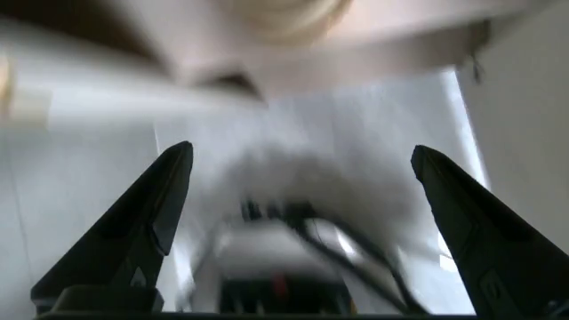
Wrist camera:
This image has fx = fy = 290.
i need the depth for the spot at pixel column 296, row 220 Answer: 54.7 cm.
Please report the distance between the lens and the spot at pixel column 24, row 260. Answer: 58.1 cm.
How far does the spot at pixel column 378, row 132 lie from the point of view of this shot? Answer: 71.4 cm.
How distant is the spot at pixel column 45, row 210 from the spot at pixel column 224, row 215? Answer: 42.0 cm.
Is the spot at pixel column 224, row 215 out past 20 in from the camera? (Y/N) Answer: Y.
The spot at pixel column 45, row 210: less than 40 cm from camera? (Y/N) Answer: N.
